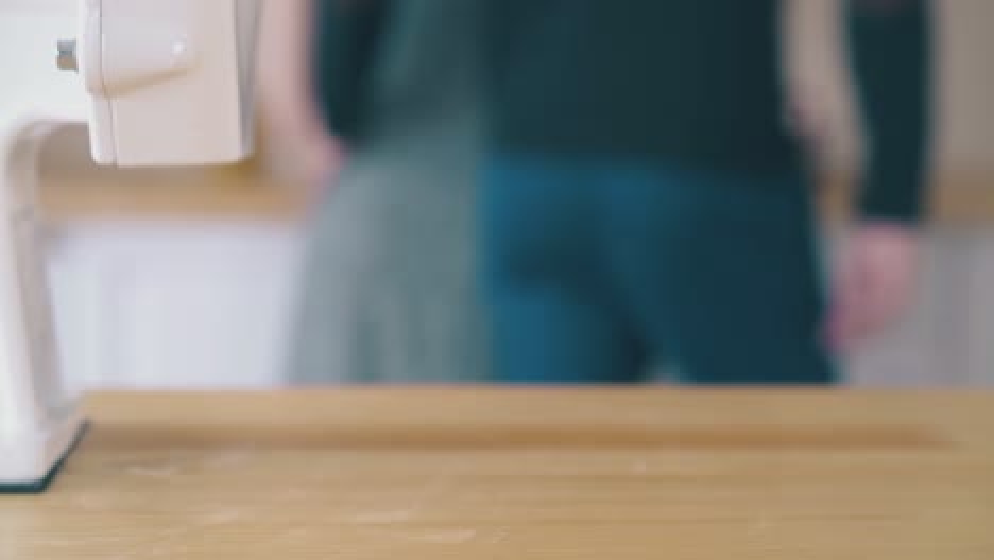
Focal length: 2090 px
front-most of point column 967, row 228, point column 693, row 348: point column 693, row 348
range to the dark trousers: 243cm
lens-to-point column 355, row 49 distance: 274cm
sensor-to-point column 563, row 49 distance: 245cm
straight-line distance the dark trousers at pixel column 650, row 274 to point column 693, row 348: 10cm
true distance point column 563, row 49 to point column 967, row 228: 135cm
